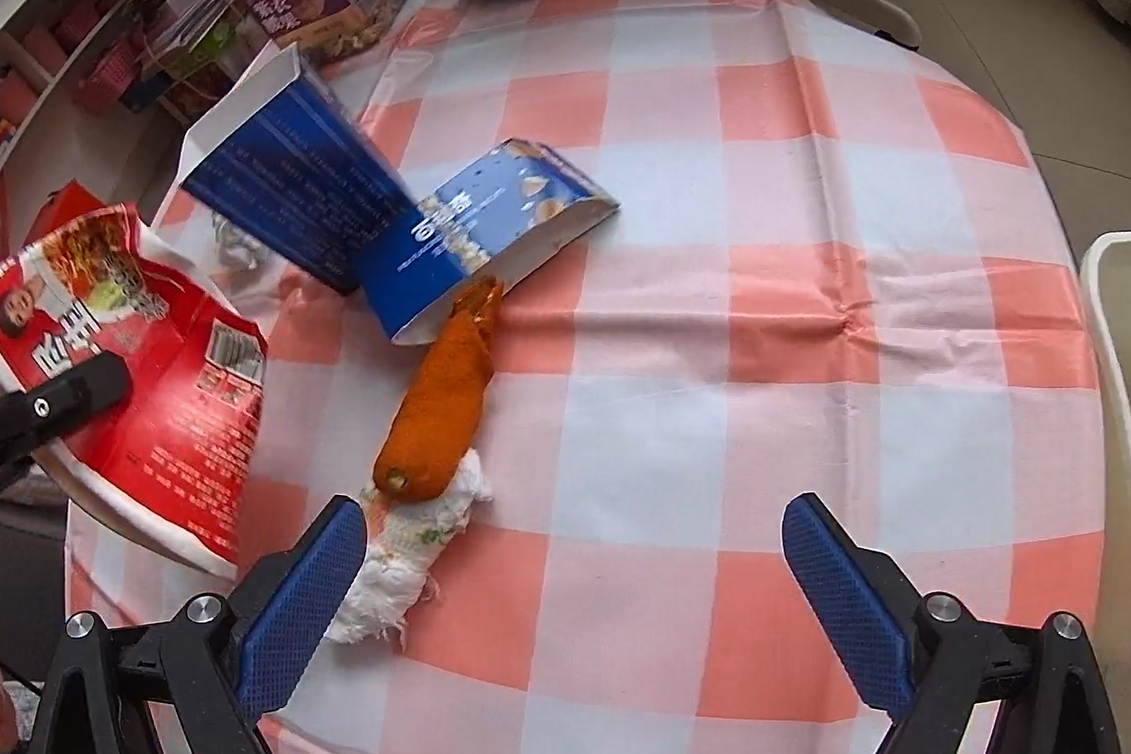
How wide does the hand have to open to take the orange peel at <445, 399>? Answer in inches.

1.1 in

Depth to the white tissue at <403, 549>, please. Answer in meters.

0.155 m

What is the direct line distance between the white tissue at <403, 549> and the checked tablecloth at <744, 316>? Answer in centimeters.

14.1 cm

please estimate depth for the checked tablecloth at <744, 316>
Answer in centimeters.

17.4 cm

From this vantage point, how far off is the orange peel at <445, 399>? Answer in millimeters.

169 mm

